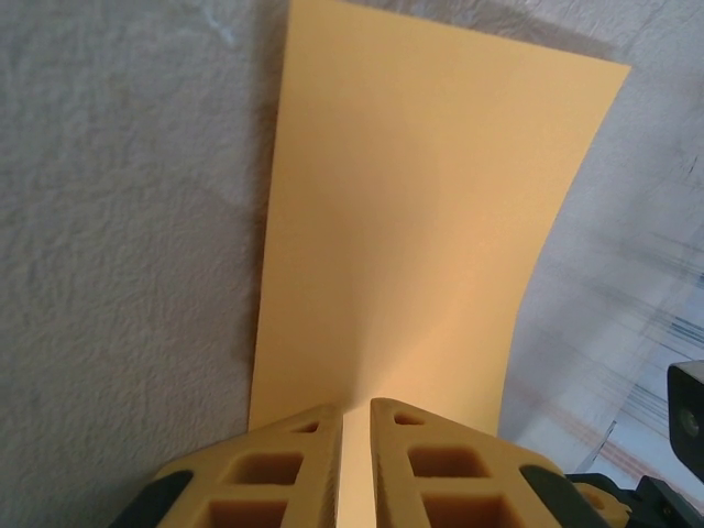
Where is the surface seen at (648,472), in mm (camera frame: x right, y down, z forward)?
(445, 312, 628)

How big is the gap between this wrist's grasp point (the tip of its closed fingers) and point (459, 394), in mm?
59

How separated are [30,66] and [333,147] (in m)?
0.04

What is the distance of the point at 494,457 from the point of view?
0.216ft

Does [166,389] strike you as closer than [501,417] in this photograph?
Yes

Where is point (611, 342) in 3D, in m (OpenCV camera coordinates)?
(0.180, 0.056, 0.291)

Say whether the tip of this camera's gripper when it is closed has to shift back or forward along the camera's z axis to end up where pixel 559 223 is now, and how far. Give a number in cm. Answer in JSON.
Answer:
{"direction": "forward", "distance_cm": 3.7}

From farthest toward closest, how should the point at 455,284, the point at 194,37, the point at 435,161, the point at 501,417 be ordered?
the point at 501,417 > the point at 455,284 > the point at 435,161 > the point at 194,37

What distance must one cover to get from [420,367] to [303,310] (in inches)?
2.02

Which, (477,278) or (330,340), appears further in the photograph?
(477,278)

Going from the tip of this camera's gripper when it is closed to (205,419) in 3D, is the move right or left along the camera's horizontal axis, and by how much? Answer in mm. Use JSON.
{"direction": "left", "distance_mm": 23}

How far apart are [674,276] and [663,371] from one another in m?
0.31

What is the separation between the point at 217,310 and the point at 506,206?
7.5cm

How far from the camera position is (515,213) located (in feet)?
0.36

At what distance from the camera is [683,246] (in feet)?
1.05

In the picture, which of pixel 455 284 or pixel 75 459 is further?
pixel 455 284

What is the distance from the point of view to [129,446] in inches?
2.37

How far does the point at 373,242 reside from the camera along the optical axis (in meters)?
0.08

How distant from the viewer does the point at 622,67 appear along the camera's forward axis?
11.1 cm

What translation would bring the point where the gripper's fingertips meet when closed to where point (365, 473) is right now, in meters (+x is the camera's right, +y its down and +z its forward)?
(0.004, 0.023, 0.022)

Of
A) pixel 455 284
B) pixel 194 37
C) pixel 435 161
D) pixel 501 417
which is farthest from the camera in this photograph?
pixel 501 417

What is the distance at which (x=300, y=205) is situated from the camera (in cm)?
6.2

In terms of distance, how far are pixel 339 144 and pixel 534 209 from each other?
0.07 m

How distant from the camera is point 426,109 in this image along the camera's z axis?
0.231ft

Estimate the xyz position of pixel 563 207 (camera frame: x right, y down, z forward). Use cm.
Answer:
(6.5, -1.6, 12.8)

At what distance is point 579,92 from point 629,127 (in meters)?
0.05

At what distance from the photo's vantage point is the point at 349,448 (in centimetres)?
10.4
